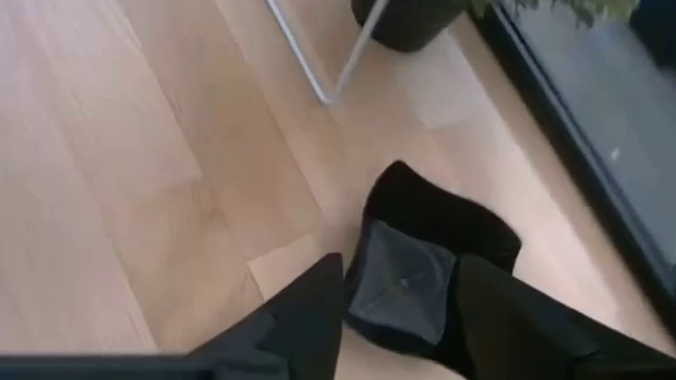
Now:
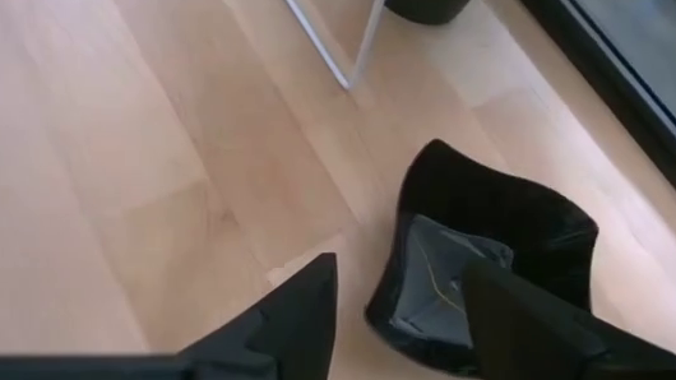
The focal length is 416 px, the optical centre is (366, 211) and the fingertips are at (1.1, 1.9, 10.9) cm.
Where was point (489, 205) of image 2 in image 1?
[437, 219]
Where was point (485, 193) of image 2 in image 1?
[436, 208]
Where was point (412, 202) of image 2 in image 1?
[375, 211]
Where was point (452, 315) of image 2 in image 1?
[398, 306]
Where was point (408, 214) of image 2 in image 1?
[370, 220]
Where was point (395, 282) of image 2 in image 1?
[356, 277]
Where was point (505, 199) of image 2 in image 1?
[453, 214]
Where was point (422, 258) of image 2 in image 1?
[380, 258]
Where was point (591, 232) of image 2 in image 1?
[515, 248]
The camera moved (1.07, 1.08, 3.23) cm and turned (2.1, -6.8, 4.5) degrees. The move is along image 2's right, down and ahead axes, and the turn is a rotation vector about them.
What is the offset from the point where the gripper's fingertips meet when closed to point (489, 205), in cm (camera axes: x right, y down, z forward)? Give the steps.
Same point in image 1: (437, 219)
Lens distortion: small
With the camera's turn undone = (437, 219) rotated by (-2.1, 6.8, -4.5) degrees = (490, 227)
Parallax in y = 227 - 205 = 22 px
Pixels from centre = 227 - 211 = 16 px
Depth = (focal length * move down - pixels from centre * move ahead) / parallax = (416 * 1.08 - 16 * 3.23) / 22 = (449.28 - 51.68) / 22 = 397.6 / 22 = 18.1 cm
Right of the camera = (x - centre x) * depth / focal length = (489 - 366) * 18.1 / 416 = 5.4 cm
Down from the camera = (y - centre y) * depth / focal length = (205 - 211) * 18.1 / 416 = -0.3 cm
Offset = (right, down, depth) - fingertips = (5.4, -0.3, 18.1) - (1.1, 1.9, 10.9) = (4.3, -2.2, 7.2) cm
Would the fingertips close on that exact spot? no
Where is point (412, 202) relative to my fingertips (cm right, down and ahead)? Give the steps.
Same point in image 1: (375, 211)
Lens distortion: small
With the camera's turn undone = (375, 211) rotated by (-2.1, 6.8, -4.5) degrees = (425, 224)
Parallax in y = 224 - 202 = 22 px
Pixels from centre = 224 - 211 = 13 px
Depth = (focal length * move down - pixels from centre * move ahead) / parallax = (416 * 1.08 - 13 * 3.23) / 22 = (449.28 - 41.99) / 22 = 407.29 / 22 = 18.5 cm
Right of the camera = (x - centre x) * depth / focal length = (412 - 366) * 18.5 / 416 = 2.0 cm
Down from the camera = (y - centre y) * depth / focal length = (202 - 211) * 18.5 / 416 = -0.4 cm
Offset = (right, down, depth) - fingertips = (2.0, -0.4, 18.5) - (1.1, 1.9, 10.9) = (0.9, -2.3, 7.6) cm
Would the fingertips close on that exact spot? no
